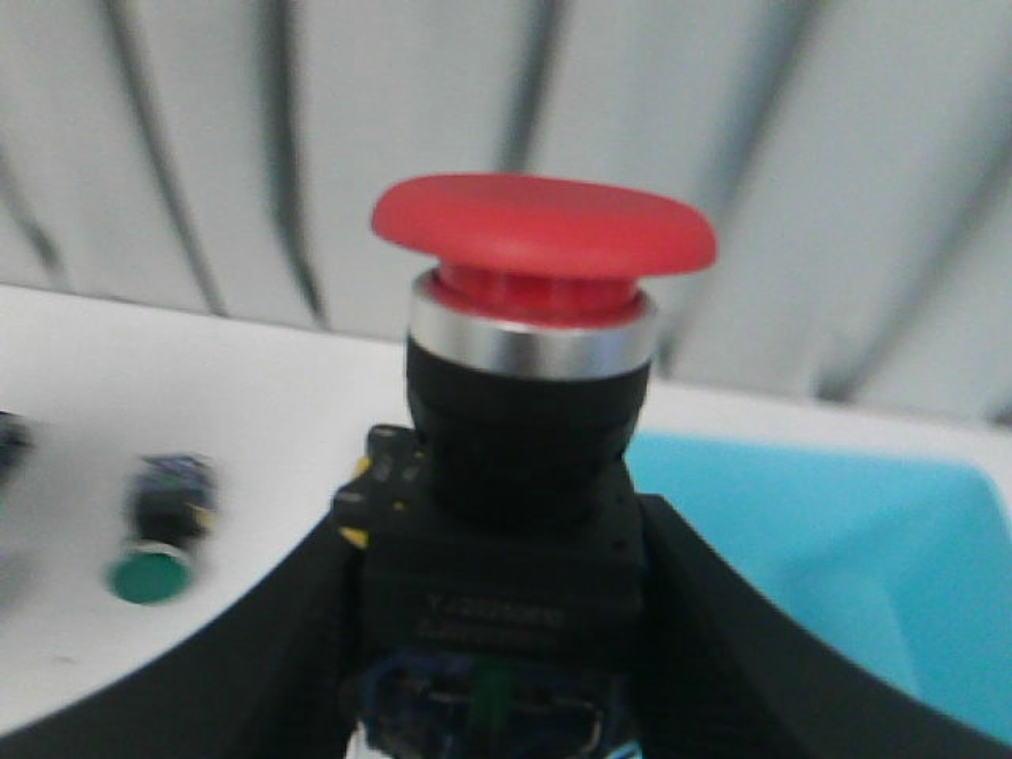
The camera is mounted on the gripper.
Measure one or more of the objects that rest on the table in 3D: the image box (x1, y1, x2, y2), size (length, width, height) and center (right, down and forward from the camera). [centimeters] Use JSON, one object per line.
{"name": "green push button switch", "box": [109, 552, 190, 604], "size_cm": [3.6, 1.2, 3.3], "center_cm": [-17.8, 10.3, 39.8]}
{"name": "black plastic part", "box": [133, 490, 204, 550], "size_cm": [3.2, 2.7, 2.9], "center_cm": [-17.9, 8.1, 42.1]}

